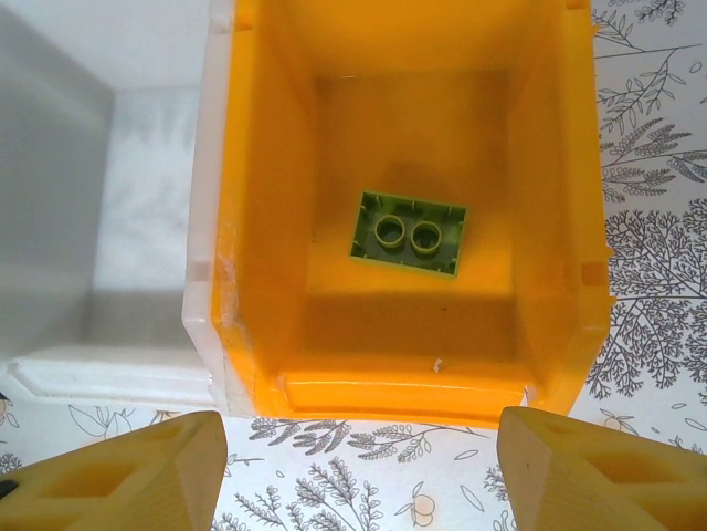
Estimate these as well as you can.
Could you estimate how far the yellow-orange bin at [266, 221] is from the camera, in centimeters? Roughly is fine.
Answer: 16 centimeters
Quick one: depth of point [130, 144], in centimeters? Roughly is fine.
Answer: 24 centimeters
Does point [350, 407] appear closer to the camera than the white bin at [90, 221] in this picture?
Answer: Yes
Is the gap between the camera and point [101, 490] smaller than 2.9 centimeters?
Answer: No
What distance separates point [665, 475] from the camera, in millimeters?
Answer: 65 millimeters
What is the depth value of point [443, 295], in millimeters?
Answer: 203 millimeters
